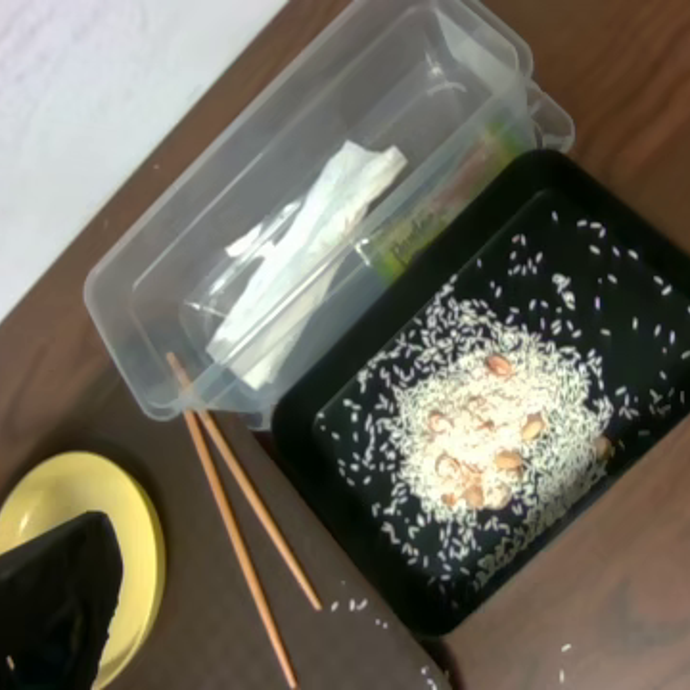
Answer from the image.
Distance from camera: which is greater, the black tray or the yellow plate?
The yellow plate
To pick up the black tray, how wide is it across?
Approx. 19.1 centimeters
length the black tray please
Approx. 29.3 centimeters
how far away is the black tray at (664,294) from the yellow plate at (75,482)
Approx. 48.0 centimeters
